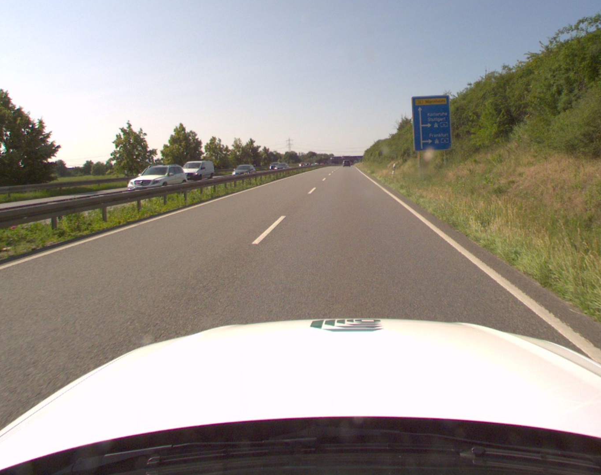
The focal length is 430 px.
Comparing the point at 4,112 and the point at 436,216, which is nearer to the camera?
the point at 436,216

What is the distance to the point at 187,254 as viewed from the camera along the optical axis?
738 cm

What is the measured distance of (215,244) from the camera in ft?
27.0

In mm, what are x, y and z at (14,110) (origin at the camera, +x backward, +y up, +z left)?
(-29139, 8356, 18735)

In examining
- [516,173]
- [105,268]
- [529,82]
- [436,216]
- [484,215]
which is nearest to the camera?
[105,268]

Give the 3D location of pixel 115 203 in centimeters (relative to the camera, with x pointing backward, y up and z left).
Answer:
(-1215, 98, 495)

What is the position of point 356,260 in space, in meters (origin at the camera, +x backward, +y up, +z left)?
(-6.57, -0.32, -0.86)

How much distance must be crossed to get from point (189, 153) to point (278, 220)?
4874 centimetres

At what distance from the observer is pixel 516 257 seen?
6.07 m

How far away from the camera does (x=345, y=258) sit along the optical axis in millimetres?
6656

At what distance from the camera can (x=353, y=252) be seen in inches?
277

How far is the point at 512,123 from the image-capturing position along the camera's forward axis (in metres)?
21.3

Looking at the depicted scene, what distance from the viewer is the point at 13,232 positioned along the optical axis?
32.3 feet

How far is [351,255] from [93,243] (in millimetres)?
5097

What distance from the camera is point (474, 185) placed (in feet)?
58.4

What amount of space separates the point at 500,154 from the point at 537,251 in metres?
14.5

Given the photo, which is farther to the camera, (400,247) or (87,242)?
(87,242)

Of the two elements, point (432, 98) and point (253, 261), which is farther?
point (432, 98)

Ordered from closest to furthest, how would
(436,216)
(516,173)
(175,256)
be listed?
(175,256) → (436,216) → (516,173)

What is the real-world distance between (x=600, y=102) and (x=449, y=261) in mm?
8524

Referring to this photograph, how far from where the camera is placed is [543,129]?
14.5 meters

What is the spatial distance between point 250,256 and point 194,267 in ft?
3.07

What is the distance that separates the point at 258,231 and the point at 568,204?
7460mm
